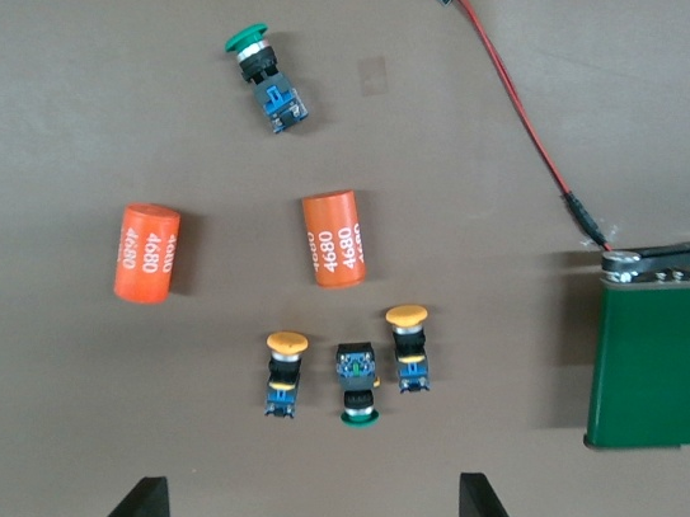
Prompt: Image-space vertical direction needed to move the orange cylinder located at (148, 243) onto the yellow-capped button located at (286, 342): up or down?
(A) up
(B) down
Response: (B) down

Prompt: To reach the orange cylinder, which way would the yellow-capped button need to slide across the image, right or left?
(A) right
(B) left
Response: (B) left

